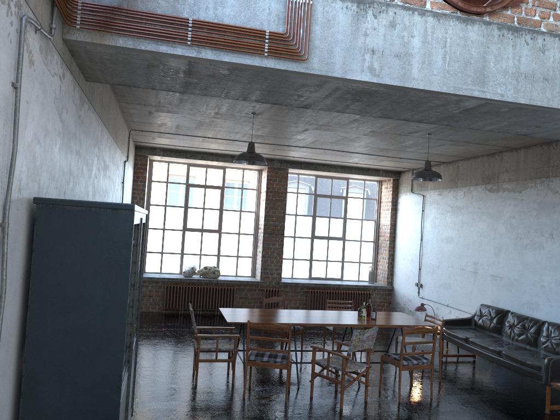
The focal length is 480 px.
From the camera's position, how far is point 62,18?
335 centimetres

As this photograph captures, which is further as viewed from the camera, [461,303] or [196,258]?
[196,258]

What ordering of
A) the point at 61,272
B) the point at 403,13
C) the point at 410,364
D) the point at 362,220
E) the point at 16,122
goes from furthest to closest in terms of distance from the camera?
the point at 362,220, the point at 410,364, the point at 403,13, the point at 61,272, the point at 16,122

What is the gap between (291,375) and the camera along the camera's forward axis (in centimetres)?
728

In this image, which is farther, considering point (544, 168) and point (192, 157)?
point (192, 157)

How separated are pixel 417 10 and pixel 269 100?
5.00ft

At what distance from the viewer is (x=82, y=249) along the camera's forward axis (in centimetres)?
287

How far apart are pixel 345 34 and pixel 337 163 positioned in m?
8.45

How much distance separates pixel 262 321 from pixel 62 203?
4273 mm

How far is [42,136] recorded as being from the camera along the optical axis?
3.06 metres

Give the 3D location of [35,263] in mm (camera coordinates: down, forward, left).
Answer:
(312, 2811, 1418)

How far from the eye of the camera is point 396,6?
396 centimetres

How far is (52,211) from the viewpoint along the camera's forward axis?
2.84m

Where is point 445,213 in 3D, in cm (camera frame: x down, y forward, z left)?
(7, 1074, -366)

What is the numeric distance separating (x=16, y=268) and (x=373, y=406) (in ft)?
16.1

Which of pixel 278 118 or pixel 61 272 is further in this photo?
pixel 278 118

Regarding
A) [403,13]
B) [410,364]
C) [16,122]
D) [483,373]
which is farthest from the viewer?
[483,373]

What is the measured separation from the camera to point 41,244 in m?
2.82

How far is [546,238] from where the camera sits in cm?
786

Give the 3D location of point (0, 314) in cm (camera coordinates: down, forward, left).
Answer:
(51, 238, 137)

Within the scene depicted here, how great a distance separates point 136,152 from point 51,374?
9129 mm

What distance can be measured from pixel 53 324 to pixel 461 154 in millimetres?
8681

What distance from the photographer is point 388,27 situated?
3940mm
